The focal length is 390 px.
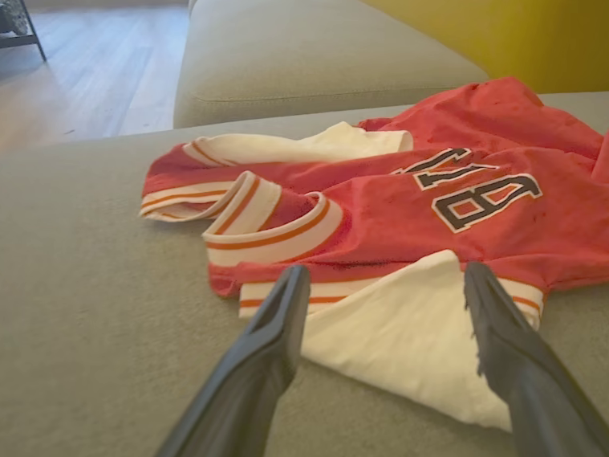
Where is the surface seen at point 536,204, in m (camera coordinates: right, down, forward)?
(0.139, -0.014, 0.216)

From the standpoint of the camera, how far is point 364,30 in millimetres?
862

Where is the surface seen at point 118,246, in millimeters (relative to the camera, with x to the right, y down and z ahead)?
(-113, 11, 266)

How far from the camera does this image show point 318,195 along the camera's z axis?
0.773ft

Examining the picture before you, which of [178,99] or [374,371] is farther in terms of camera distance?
[178,99]

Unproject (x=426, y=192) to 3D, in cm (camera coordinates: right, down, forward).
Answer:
(7.4, -2.2, 23.4)

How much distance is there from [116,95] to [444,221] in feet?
5.24

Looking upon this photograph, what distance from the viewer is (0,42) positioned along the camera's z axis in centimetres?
194.1

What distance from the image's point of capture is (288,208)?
0.23m

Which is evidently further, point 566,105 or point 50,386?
point 566,105

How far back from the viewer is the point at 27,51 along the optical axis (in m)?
2.04

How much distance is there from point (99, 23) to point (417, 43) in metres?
2.36

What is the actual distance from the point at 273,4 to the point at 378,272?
1.08 metres

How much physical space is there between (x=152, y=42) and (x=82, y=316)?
2.24 m

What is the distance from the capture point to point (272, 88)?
0.63 m

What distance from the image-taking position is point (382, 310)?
0.619 ft

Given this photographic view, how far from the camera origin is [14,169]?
37.1 cm

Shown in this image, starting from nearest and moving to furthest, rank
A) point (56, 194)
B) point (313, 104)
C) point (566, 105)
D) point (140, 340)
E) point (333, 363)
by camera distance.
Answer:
1. point (333, 363)
2. point (140, 340)
3. point (56, 194)
4. point (566, 105)
5. point (313, 104)

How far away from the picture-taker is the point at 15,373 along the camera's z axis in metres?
0.20

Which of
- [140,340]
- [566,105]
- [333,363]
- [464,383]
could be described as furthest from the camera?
[566,105]

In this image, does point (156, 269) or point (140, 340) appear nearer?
point (140, 340)

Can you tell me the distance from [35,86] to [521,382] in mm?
2008

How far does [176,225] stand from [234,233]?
0.07 metres
